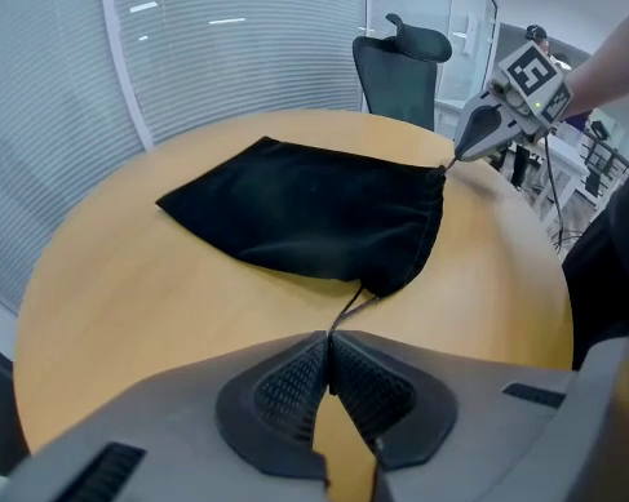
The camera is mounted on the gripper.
Operator: Range to the bag seen at (308, 210) (inches)? Reply in plain English.
Robot: Looking through the camera, the bag seen at (308, 210) is about 8.5 in away.
Operator: Tell me which of pixel (163, 252) and pixel (424, 159) sits nearer to the lens. Reply in plain English.
Robot: In the depth comparison of pixel (163, 252) and pixel (424, 159), the closer one is pixel (163, 252).
Operator: Which is the far one, pixel (376, 76) or pixel (465, 136)? Reply in plain English.
Robot: Of pixel (376, 76) and pixel (465, 136), the more remote from the camera is pixel (376, 76).
Operator: Is the gap between the camera and pixel (292, 72) smaller than 12 in?
Robot: no
Operator: is pixel (313, 156) nearer to camera compared to pixel (231, 70)
Robot: yes
Operator: Could you tell me how far apart the bag seen at (308, 210) and pixel (313, 156) really are (inches)? Reply in plain English.
Robot: Taking depth into account, the bag seen at (308, 210) and pixel (313, 156) are 5.5 in apart.
